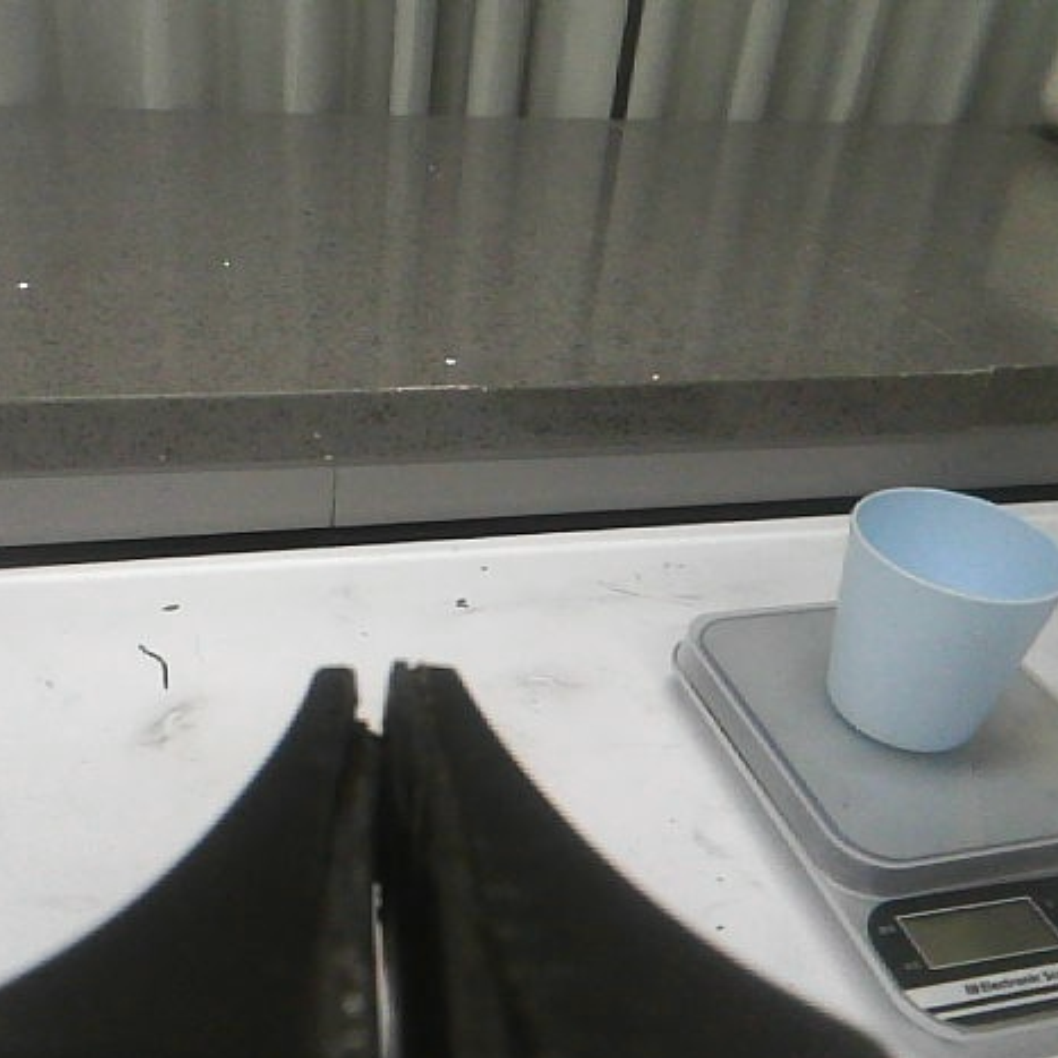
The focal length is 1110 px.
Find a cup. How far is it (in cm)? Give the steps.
Pixel: (905, 624)
Endpoints: (926, 750), (967, 498)
Apparent size = √((967 − 926)² + (750 − 498)²) = 255 px
Physical size ≈ 9.9 cm
Depth = focal length × physical size ÷ apparent size = 1110 × 9.9 ÷ 255 = 43.1 cm
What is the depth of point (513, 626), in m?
0.552
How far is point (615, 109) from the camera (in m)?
1.180
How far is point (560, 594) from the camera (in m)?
0.578
